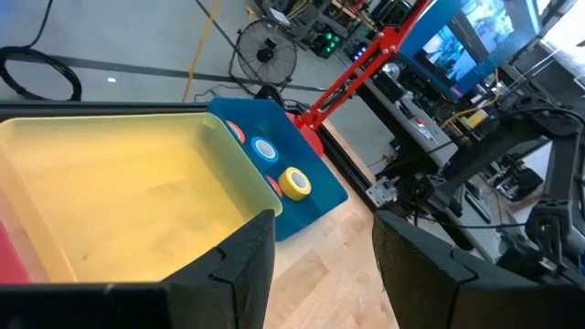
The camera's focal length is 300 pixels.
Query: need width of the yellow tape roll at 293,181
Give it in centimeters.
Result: ~6.1 cm
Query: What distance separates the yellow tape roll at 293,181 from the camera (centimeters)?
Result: ~54.6 cm
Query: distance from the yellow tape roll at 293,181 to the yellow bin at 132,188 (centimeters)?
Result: ~27.1 cm
